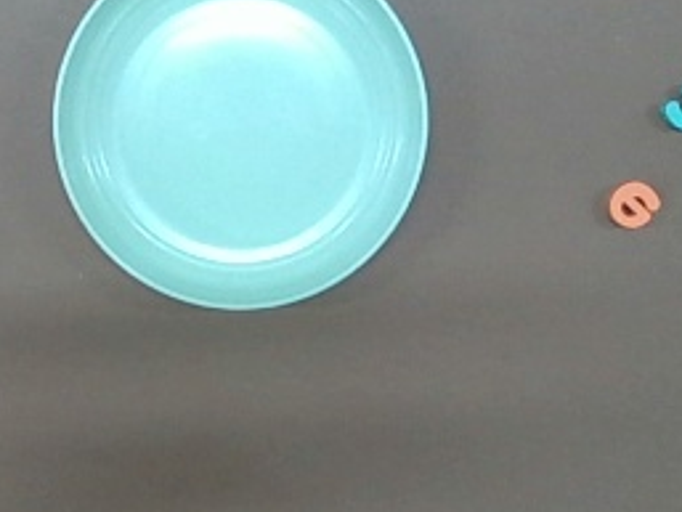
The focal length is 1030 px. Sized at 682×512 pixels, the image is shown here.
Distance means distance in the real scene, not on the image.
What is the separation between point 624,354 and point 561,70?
166mm

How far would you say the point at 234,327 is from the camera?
0.586 m

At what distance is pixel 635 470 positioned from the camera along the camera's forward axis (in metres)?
0.627

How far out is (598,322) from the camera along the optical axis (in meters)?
0.608

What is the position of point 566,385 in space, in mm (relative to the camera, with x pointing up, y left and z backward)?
(-75, -127, -613)

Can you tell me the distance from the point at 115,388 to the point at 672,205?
0.329 m

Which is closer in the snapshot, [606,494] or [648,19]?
[648,19]

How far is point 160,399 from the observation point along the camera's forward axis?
23.18 inches

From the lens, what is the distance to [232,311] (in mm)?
584

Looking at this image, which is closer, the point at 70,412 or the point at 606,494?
the point at 70,412

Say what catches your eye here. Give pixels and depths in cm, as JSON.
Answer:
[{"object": "empty green plate", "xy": [240, 118], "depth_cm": 56.1}]

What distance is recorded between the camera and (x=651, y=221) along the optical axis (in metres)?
0.600

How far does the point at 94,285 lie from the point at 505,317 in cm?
23.4

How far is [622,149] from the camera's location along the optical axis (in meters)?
0.591

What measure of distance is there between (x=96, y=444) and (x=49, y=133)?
18.3 cm

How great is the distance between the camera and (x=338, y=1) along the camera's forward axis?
21.53 inches

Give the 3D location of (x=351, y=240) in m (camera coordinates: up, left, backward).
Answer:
(0.008, -0.004, -0.565)
